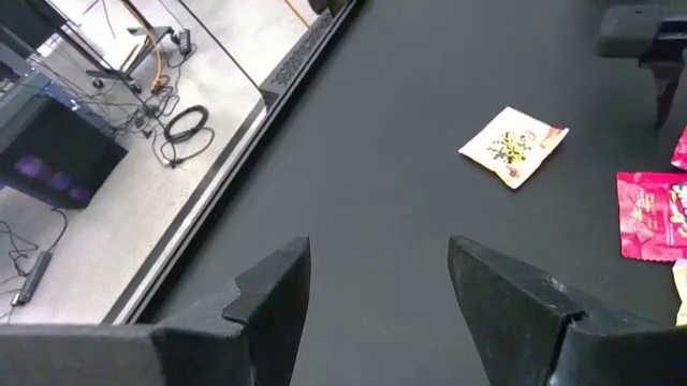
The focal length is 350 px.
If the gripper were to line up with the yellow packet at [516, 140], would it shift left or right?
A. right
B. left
A
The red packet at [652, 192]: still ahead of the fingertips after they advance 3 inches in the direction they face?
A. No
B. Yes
B
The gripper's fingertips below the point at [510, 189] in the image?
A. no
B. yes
B
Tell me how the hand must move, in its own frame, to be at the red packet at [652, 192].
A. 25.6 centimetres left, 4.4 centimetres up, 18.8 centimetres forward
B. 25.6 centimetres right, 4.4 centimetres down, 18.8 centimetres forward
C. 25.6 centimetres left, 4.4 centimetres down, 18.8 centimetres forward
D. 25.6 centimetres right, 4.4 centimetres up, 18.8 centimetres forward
B
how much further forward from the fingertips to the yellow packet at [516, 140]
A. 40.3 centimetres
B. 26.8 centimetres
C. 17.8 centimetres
B
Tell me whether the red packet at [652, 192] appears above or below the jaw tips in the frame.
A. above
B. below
A
